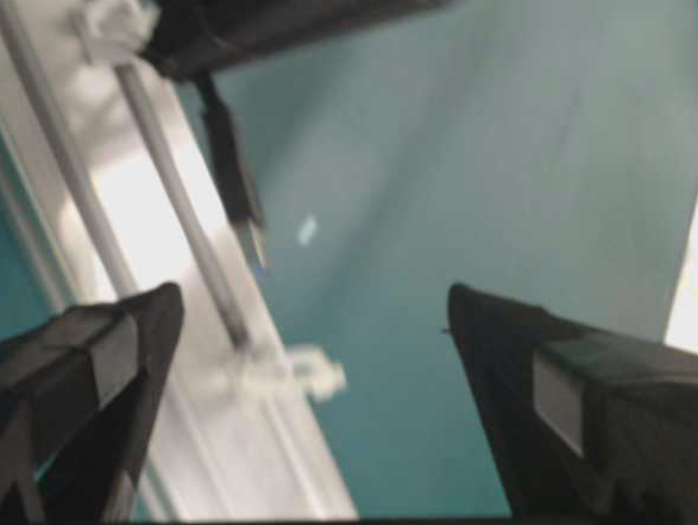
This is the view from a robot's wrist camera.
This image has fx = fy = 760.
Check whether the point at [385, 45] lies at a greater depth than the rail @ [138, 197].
Yes
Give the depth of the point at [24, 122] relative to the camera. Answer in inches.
It's 8.5 inches away.
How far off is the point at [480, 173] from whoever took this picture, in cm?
I'd estimate 38.7 centimeters.
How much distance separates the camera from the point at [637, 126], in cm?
Roughly 49.1 centimeters from the viewpoint.
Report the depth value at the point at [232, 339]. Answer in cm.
It's 25.3 centimeters away.
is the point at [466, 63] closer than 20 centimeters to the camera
No
